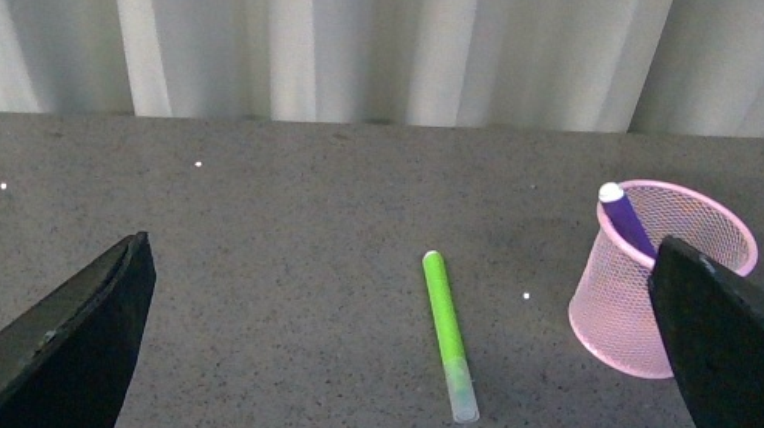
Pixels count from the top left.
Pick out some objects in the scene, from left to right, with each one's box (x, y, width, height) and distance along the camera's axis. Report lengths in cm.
- green marker: [422, 250, 57, 173], 39.9 cm
- pink mesh cup: [569, 181, 189, 198], 38.9 cm
- purple marker: [599, 182, 58, 78], 36.9 cm

